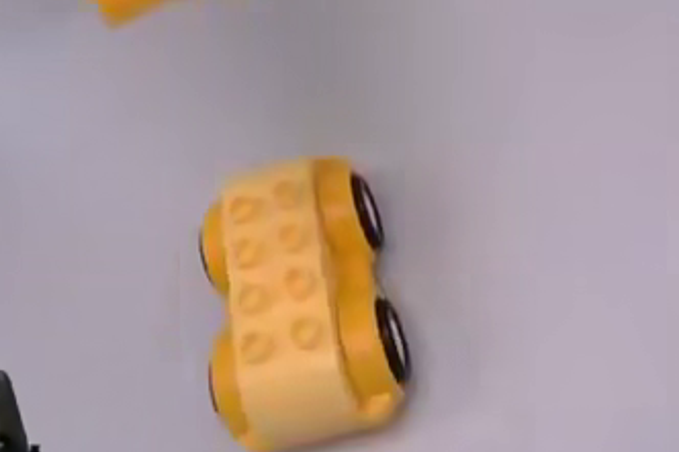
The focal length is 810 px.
How far to the left or right of where the gripper is pointing is the yellow toy car at (x=311, y=350)?
a) 3.0 cm to the left b) 3.0 cm to the right
a
Report the distance the yellow toy car at (x=311, y=350) lies ahead of the fingertips along the gripper's heading.
a) 11.5 cm b) 20.1 cm
a
